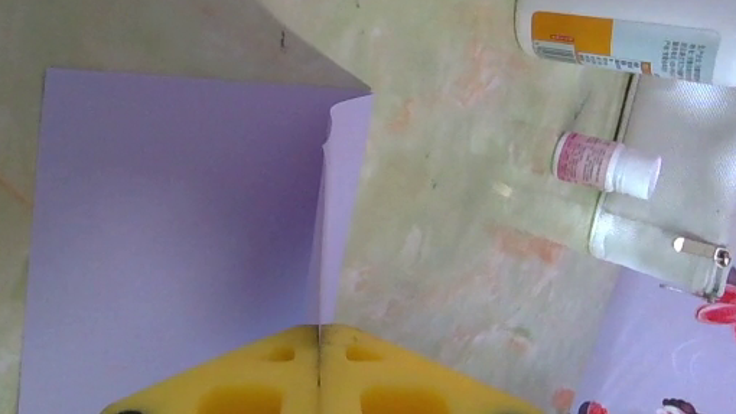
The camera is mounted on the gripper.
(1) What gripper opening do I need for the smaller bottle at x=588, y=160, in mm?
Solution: 26
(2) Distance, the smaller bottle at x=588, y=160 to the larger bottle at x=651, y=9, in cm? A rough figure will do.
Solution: 13
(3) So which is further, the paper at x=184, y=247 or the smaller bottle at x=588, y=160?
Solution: smaller bottle
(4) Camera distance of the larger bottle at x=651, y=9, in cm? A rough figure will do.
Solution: 20
